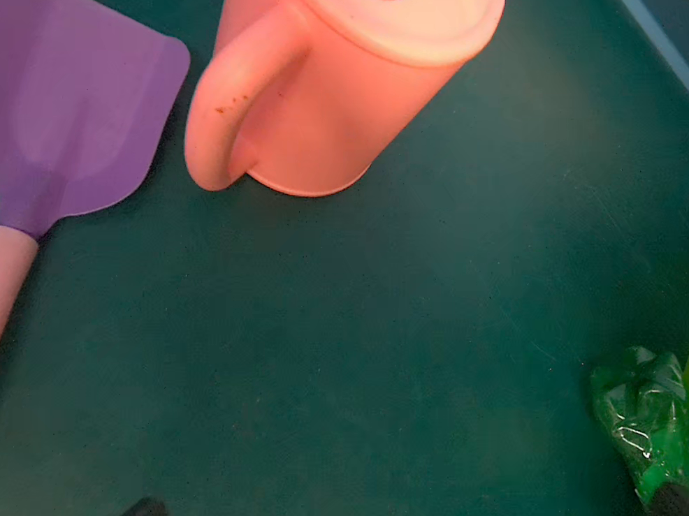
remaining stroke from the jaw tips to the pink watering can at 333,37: 9.5 cm
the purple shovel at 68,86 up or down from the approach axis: up
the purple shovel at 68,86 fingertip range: 20.0 cm
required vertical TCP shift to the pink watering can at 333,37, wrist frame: up: 7.4 cm
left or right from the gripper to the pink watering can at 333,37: left
